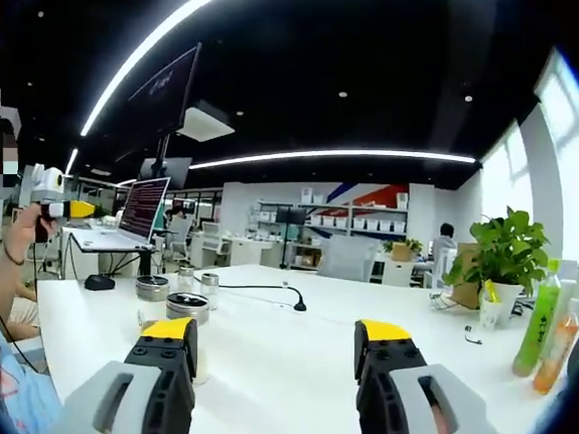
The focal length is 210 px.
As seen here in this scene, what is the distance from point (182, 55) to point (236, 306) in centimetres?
90.2

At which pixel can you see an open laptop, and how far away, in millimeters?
(138, 211), 671 millimeters

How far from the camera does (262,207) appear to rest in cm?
543.6

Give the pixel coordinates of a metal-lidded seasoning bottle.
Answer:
(188, 313)

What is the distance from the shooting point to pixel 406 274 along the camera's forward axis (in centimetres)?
249.7

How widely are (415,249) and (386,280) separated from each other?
646 millimetres

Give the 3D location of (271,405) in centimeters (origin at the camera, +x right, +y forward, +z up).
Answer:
(-1.8, 18.3, -23.0)

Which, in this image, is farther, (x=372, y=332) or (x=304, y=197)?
(x=304, y=197)

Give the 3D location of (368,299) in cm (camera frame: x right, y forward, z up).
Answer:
(30.1, 72.2, -30.8)

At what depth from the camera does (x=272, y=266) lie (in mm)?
4228

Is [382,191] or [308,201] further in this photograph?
[308,201]

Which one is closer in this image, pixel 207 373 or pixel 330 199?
pixel 207 373

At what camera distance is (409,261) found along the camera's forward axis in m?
2.58

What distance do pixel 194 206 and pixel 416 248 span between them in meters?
5.02

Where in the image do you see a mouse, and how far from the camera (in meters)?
(98,282), 0.379 meters

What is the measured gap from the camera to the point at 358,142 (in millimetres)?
3519

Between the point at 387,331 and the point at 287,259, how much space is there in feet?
16.37

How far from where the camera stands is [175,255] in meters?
2.66

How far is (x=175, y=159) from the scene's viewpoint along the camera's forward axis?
6.038 ft

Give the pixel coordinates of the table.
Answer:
[289,388]

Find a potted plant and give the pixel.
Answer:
(505,252)

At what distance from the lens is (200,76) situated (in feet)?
6.47
